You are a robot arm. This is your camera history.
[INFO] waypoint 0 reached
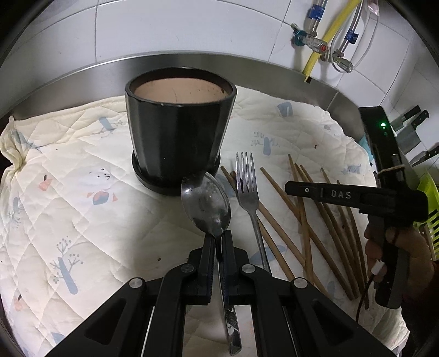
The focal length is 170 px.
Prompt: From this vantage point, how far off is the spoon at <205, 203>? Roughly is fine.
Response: approximately 14 centimetres

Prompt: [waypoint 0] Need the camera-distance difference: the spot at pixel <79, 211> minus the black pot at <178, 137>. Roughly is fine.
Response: approximately 2 centimetres

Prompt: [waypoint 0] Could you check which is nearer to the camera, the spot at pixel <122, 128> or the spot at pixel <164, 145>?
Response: the spot at pixel <164, 145>

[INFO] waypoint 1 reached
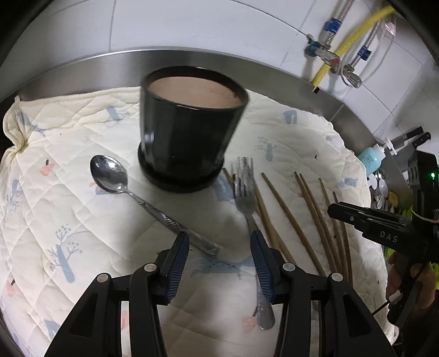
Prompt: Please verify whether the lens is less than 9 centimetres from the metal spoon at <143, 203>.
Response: no

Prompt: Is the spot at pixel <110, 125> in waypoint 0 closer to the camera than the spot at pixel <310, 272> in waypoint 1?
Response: no

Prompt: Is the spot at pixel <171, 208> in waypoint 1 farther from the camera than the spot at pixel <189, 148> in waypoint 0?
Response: yes

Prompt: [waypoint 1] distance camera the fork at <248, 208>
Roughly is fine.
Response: approximately 21 centimetres

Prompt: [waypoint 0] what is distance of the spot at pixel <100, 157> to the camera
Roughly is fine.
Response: approximately 19 centimetres

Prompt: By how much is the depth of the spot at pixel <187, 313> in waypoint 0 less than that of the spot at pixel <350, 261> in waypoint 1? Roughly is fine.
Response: 8 centimetres

